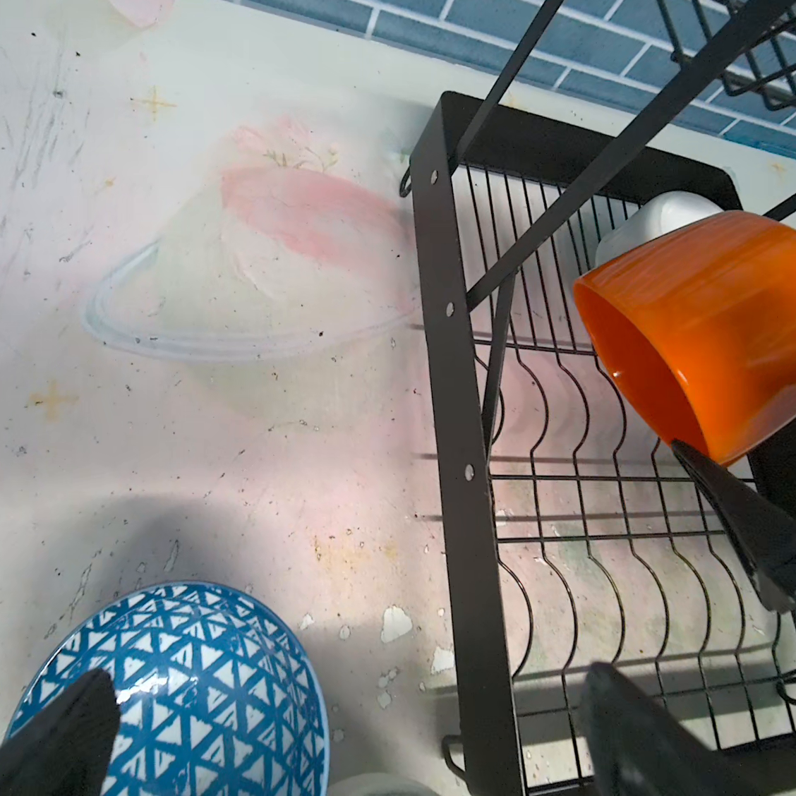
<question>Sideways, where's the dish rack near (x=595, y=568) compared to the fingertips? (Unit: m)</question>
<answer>right: 0.171 m</answer>
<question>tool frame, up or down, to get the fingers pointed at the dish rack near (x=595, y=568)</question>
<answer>down</answer>
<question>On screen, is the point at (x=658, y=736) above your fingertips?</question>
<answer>no</answer>
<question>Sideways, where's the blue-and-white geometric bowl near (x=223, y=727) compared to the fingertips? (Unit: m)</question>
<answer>left: 0.057 m</answer>
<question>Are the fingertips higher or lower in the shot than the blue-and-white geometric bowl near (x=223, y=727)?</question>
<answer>higher</answer>
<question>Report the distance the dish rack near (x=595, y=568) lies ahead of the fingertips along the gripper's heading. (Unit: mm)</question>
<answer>about 181 mm</answer>
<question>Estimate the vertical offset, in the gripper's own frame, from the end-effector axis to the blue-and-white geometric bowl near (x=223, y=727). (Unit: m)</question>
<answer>down: 0.136 m</answer>
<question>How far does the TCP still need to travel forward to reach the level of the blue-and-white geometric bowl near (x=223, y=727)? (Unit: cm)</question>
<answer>about 7.0 cm</answer>
